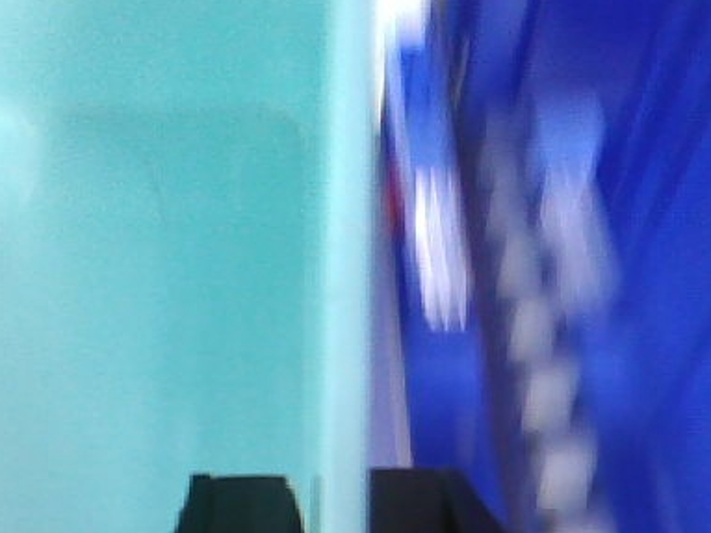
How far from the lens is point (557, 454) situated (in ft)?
1.28

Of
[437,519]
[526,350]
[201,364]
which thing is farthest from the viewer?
[526,350]

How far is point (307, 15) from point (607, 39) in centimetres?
23.4

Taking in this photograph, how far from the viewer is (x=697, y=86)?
0.35 m

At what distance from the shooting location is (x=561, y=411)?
39.9 centimetres

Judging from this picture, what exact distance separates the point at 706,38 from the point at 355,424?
0.29 metres

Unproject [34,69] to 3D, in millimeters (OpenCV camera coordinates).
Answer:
(-85, -52, 243)

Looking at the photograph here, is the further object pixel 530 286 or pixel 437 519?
pixel 530 286

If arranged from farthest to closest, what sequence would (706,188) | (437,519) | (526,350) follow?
(526,350), (706,188), (437,519)

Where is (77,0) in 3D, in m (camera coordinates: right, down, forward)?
(-0.070, -0.067, 0.232)

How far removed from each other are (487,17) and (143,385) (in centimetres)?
28.3

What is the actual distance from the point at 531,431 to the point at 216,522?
316 millimetres

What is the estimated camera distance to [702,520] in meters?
0.34

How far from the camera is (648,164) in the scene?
41.2cm

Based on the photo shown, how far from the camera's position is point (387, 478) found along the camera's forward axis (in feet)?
0.35

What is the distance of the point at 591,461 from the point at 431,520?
30.8 cm

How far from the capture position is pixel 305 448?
223 millimetres

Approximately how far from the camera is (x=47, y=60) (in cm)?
24.2

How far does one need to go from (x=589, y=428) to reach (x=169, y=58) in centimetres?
24.8

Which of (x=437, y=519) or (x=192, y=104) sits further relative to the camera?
(x=192, y=104)

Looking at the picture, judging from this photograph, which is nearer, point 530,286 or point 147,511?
point 147,511

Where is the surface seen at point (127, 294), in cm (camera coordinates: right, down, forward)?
(-5.5, 0.7, 21.9)

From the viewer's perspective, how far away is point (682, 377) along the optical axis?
0.36m
